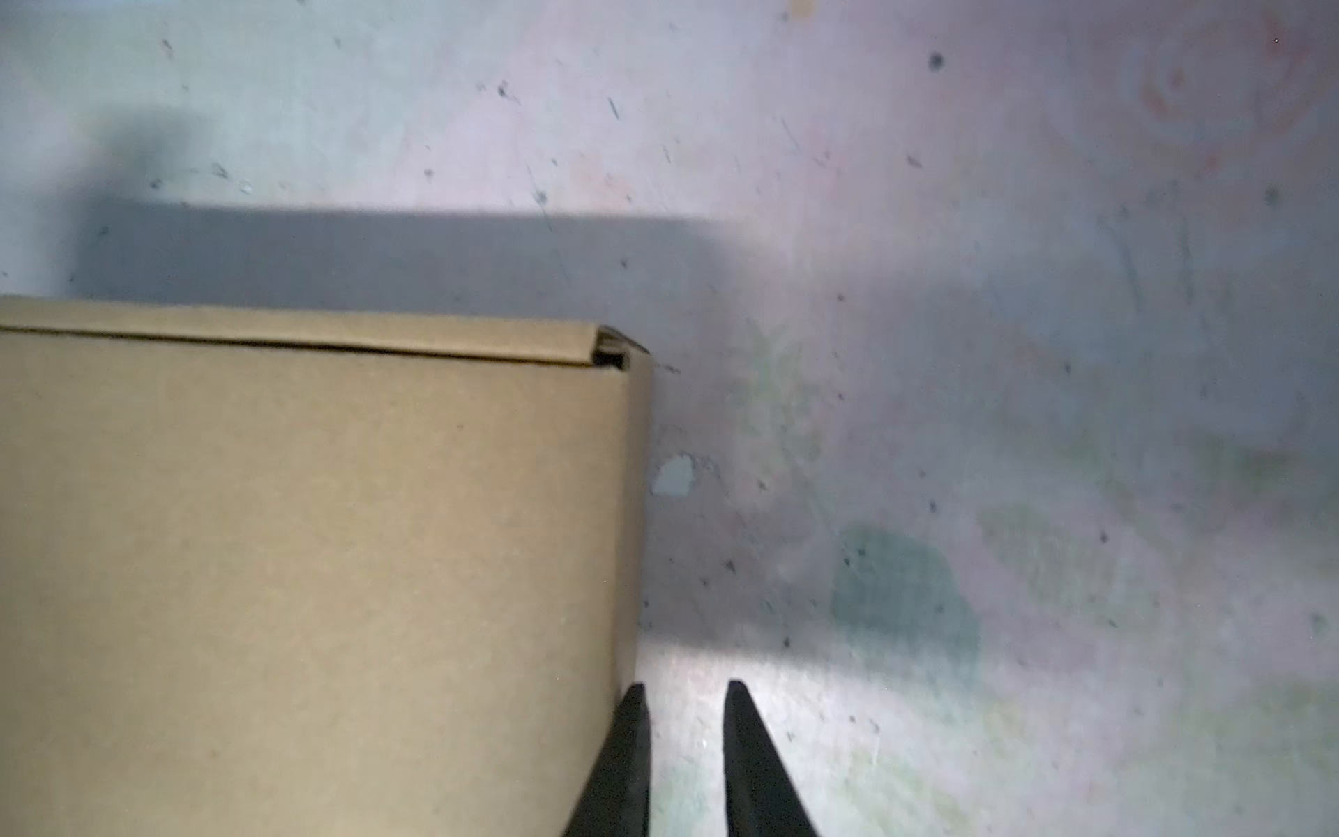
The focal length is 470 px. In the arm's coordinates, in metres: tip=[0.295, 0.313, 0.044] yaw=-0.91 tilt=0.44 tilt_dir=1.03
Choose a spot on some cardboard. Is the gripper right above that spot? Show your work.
Cardboard: pixel (323, 513)
Where the gripper would land: (694, 637)
Offset right in the image ≈ -0.070 m
Offset up in the image ≈ 0.037 m
Image right, in the arm's axes = (cos(yaw), sin(yaw)) = (cos(-0.91), sin(-0.91)) = (0.614, -0.790)
Image up, in the arm's axes = (-sin(yaw), cos(yaw)) = (0.790, 0.614)
Move = offset right × image right + offset up × image up = -0.070 × (0.614, -0.790) + 0.037 × (0.790, 0.614) = (-0.014, 0.078) m
New position = tip + move = (0.295, 0.313) + (-0.014, 0.078) = (0.281, 0.391) m
Length of the move = √((-0.014)² + 0.078²) = 0.079 m
Lined up (within 0.02 m)? 0.079 ≥ 0.02, so no
